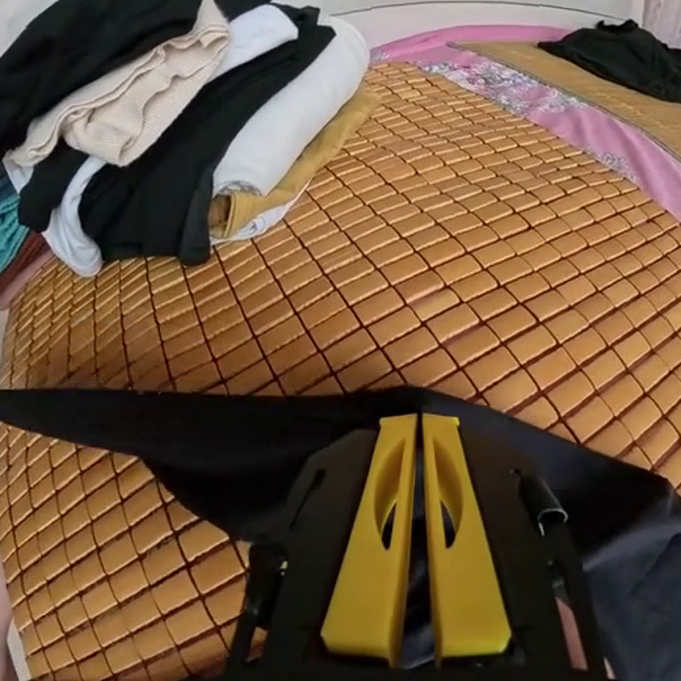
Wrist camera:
Depth ordering question: the spot at pixel 521,167 in front of the spot at pixel 545,234 relative to the camera? Return a boolean.
Answer: false
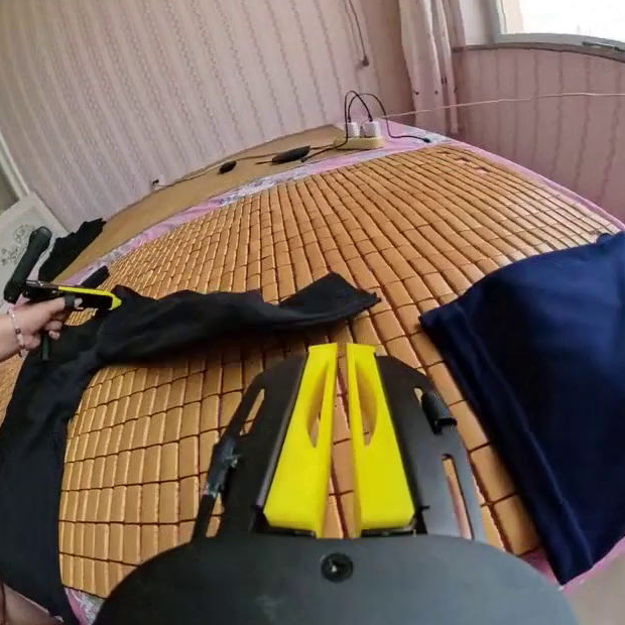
Depth ordering question: the spot at pixel 486,329 in front of the spot at pixel 336,119 relative to the camera? Return a boolean.
Answer: true
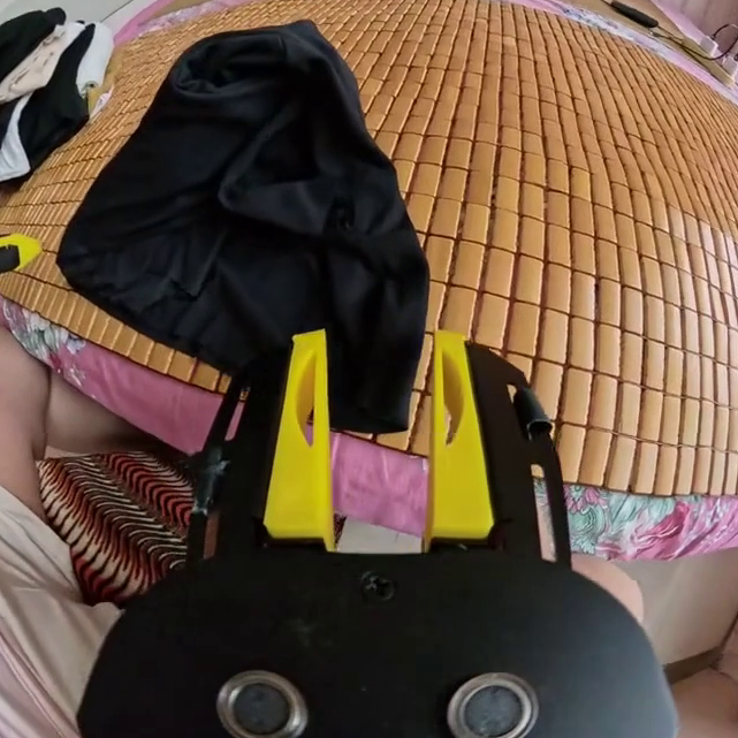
Depth ordering question: the spot at pixel 354,417 in front of the spot at pixel 137,334 relative to the camera? Return a boolean.
Answer: true
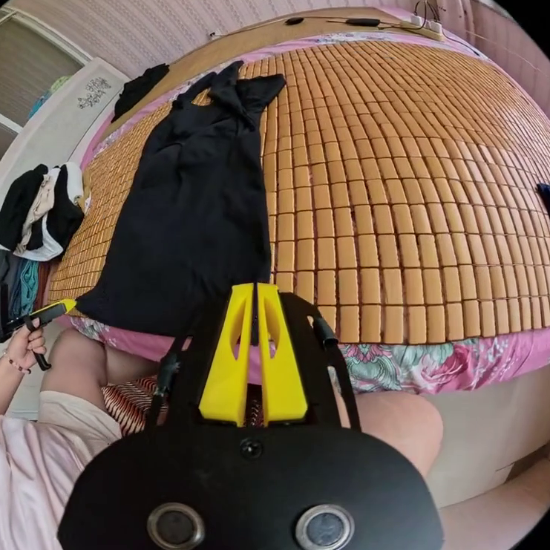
Depth ordering question: the spot at pixel 428,274 in front of the spot at pixel 275,131 relative to the camera? Return a boolean.
Answer: true
